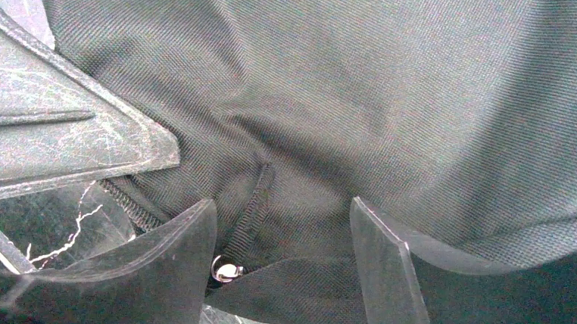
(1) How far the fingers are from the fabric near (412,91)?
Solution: 3.0 inches.
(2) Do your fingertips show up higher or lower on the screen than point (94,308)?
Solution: Higher.
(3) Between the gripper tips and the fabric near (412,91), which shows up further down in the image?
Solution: The gripper tips.
